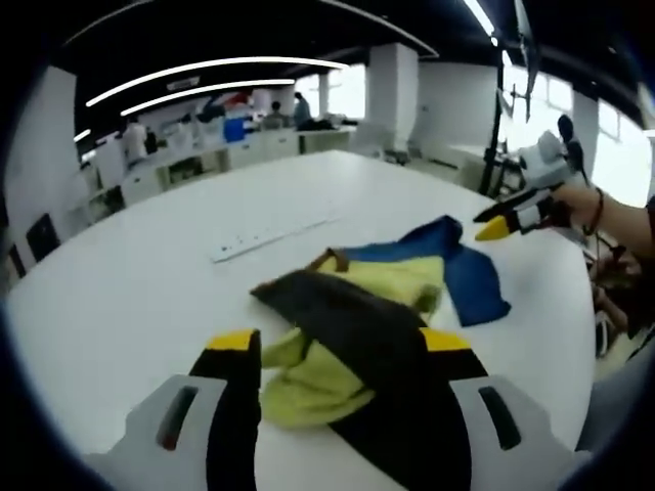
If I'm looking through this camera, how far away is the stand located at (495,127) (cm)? 60.2 cm.
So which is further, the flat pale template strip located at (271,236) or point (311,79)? Point (311,79).
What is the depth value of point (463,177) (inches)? 68.7 in.
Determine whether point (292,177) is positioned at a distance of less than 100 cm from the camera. Yes.
